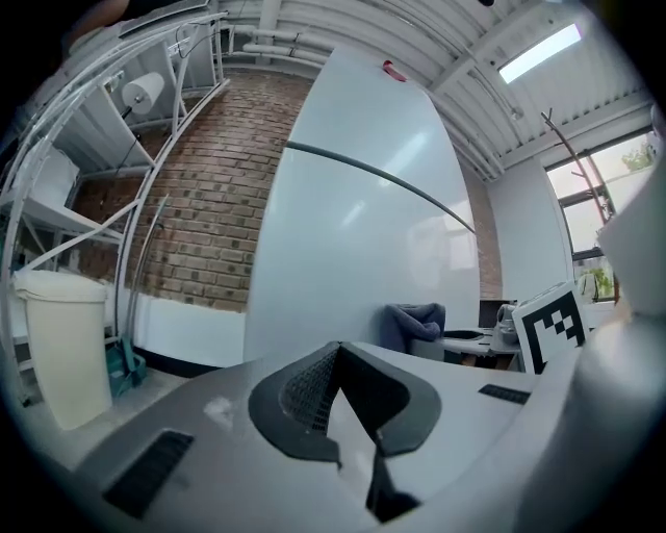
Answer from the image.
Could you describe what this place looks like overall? It looks like a workshop or lab-like room with a bare brick wall, exposed white ceiling beams and pipes, and a large glossy white panel in the middle. Metal shelving and a cream-coloured bin stand on the left, while a window and a black-and-white patterned marker are on the right. Dark gripper jaws fill the lower centre of the view.
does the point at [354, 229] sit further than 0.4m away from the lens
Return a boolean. False
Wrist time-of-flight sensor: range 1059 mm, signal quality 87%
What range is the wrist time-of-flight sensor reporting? 1059 mm
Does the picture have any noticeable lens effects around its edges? Yes, it has a strong wide-angle fisheye distortion, with dark corners around the view.
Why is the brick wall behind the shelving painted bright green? The brick wall isn't green; its bricks are a reddish-brown colour.
